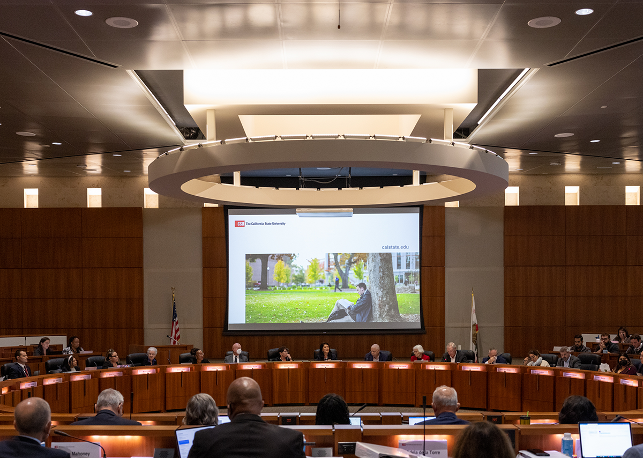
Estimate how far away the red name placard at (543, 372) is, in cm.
906.2
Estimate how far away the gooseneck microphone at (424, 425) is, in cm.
366.0
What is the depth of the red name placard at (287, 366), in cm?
989.1
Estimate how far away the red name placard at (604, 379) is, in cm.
821.1
